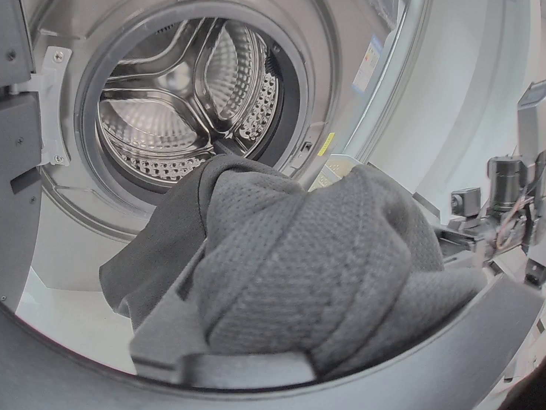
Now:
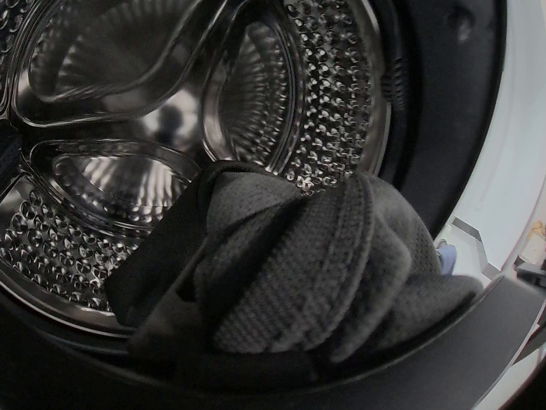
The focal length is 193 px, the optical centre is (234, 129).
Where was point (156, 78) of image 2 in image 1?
[168, 56]
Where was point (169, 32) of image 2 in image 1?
[176, 29]
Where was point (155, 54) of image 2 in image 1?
[168, 43]
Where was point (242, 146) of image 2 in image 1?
[218, 98]
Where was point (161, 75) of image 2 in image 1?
[172, 55]
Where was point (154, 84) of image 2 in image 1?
[167, 60]
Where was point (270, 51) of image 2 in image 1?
[238, 40]
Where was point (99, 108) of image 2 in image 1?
[135, 72]
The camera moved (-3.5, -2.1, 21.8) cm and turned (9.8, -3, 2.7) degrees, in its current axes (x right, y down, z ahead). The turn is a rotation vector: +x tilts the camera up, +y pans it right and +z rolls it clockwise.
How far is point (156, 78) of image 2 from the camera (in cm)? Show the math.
Same point in image 1: (168, 56)
Lens distortion: small
With the camera's turn undone = (168, 56) rotated by (-9.8, 3, -2.7) degrees = (179, 95)
Disparity in x = 179 - 156 = 23 px
Pixels from centre = 179 - 234 = -55 px
Depth = (focal length * move right - pixels from centre * move ahead) / disparity = (193 * (-3.5) - (-55) * 21.8) / 23 = (-675.5 - (-1199)) / 23 = 523.5 / 23 = 22.8 cm
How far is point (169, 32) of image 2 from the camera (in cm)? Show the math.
Same point in image 1: (176, 29)
Lens distortion: too large to triangulate
Depth by eye ~ 24.0 cm
